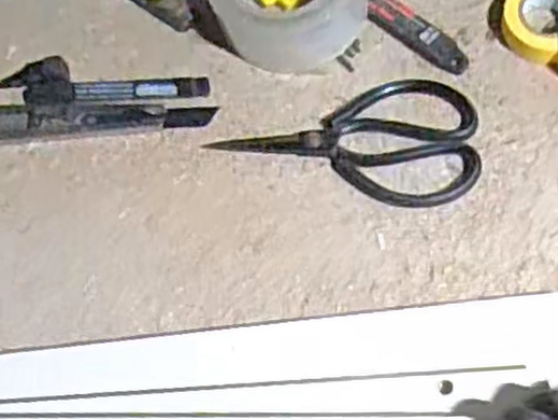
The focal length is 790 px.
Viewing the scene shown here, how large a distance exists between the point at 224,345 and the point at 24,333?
13.6 centimetres

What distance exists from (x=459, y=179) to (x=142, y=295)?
23.4cm

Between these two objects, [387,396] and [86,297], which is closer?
[387,396]

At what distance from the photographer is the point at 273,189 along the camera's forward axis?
0.569 meters

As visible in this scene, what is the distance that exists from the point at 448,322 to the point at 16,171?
12.78 inches

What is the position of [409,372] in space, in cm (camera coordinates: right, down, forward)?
(8.1, 10.2, 48.5)

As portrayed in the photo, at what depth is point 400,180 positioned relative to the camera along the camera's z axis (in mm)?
562

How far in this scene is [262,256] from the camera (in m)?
0.546

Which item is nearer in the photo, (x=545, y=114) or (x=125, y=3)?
(x=545, y=114)

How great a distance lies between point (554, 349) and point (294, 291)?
0.176 metres

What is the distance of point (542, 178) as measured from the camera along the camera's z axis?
1.799 feet

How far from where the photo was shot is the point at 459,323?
503 mm

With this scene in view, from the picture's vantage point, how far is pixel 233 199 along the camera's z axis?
568mm

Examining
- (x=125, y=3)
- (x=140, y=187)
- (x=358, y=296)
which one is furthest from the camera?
(x=125, y=3)

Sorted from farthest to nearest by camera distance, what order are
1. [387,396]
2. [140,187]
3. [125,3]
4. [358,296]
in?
[125,3] → [140,187] → [358,296] → [387,396]

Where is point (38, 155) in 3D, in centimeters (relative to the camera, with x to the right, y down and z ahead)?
(-16.9, -3.6, 59.9)

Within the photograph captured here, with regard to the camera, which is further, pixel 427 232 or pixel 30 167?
pixel 30 167

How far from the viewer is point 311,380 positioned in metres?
0.485

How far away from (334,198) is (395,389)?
0.152 meters

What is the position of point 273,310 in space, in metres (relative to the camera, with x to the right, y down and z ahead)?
(-0.003, 0.067, 0.530)

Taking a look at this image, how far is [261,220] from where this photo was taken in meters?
0.559

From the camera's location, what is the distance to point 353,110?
0.587 m
